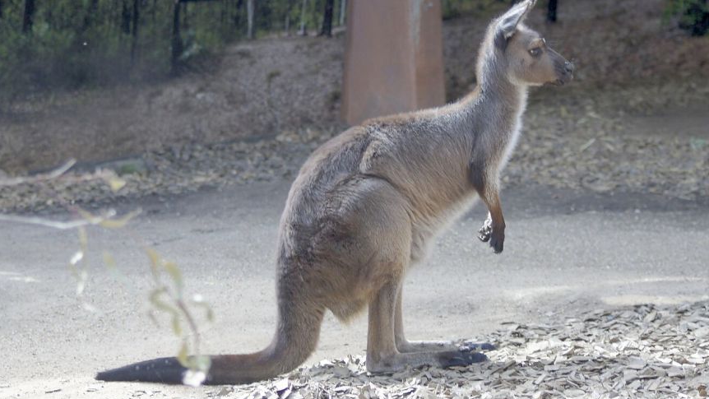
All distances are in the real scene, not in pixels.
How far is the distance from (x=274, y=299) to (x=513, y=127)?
239 cm

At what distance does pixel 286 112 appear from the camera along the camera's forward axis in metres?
13.6

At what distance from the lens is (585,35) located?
16381 millimetres

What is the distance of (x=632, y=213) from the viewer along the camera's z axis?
957 cm

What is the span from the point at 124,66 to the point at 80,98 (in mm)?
816

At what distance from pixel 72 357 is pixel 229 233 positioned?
368cm

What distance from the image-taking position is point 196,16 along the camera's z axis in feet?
43.8

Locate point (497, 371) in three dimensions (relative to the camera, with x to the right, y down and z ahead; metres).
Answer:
(0.71, 0.86, 4.61)

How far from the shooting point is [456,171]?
518cm

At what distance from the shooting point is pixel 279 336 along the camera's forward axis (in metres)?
4.66

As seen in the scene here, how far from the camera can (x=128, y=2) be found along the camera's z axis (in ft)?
42.0

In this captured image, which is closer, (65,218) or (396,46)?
(65,218)

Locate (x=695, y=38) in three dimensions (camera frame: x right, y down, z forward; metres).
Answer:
(5.99, -2.83, 16.32)

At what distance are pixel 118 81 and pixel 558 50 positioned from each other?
7530mm

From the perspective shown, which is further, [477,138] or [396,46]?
[396,46]

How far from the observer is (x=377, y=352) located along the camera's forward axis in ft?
15.6

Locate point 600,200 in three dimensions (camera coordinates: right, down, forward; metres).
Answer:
(2.67, 0.01, 10.05)

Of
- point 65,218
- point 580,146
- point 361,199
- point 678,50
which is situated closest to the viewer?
point 361,199

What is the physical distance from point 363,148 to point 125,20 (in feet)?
28.9

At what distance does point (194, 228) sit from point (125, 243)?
92 centimetres

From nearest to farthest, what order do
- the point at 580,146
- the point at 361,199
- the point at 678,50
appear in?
1. the point at 361,199
2. the point at 580,146
3. the point at 678,50

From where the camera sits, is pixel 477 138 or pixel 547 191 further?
pixel 547 191

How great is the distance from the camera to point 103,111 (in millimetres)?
12640
